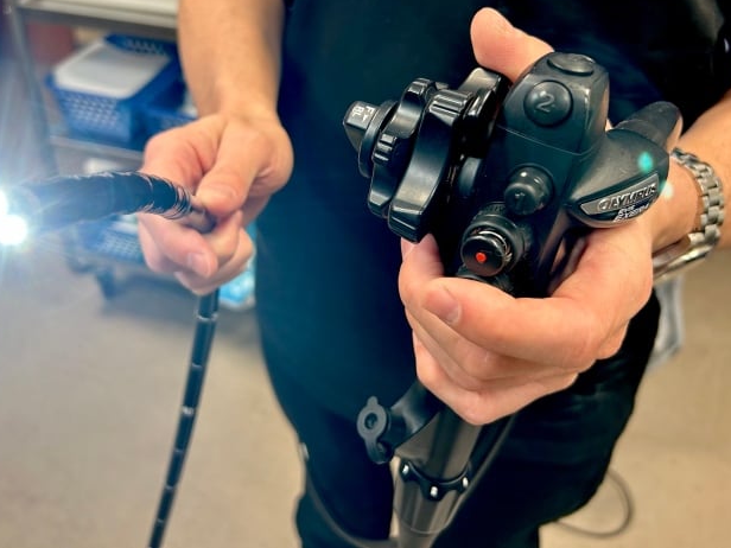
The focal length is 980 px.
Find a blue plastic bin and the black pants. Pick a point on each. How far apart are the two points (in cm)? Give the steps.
Blue plastic bin: pixel (110, 89), depth ≈ 181.2 cm
Black pants: pixel (512, 480), depth ≈ 104.5 cm
Offset in the image plane ≈ 78.1 cm
Depth offset = 181.2 − 104.5 = 76.7 cm
Total distance = √(offset in the image plane² + depth offset²) = √(78.1² + 76.7²) = 109.5 cm
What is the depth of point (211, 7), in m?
1.093
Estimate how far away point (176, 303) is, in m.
2.050
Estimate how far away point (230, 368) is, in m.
1.933
